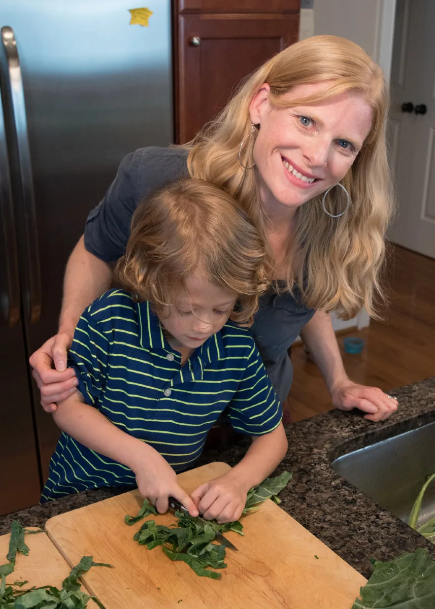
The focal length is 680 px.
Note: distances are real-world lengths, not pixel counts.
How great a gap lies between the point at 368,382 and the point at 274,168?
97.1 inches

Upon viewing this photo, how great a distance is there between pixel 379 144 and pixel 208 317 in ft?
1.45

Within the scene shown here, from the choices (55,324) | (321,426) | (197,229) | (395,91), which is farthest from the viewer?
(395,91)

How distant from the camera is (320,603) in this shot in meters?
0.89

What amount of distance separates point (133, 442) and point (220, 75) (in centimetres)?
161

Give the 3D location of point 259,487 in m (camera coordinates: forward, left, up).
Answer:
(1.12, -0.07, -0.30)

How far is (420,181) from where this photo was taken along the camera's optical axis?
4.93 meters

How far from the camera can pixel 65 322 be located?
1295mm

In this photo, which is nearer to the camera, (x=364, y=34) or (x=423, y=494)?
(x=423, y=494)

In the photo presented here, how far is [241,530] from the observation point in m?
1.01

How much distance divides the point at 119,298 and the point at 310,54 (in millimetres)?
514

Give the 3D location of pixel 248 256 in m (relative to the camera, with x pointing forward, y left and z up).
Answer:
(1.09, -0.05, 0.08)

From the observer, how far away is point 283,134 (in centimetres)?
112

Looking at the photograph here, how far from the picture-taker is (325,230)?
129 centimetres

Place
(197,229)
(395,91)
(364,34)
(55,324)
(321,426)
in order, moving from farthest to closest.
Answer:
(395,91) → (364,34) → (55,324) → (321,426) → (197,229)

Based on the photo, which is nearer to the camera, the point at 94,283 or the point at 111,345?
the point at 111,345

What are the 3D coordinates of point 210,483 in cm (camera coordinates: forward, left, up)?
(107, 1, -28)

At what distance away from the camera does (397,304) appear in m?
4.38

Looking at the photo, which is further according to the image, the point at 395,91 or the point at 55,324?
the point at 395,91

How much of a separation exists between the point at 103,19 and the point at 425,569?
5.67 ft

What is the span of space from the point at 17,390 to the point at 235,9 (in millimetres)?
1454

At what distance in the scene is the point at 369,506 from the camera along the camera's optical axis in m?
1.10

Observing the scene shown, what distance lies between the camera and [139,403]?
1134 mm
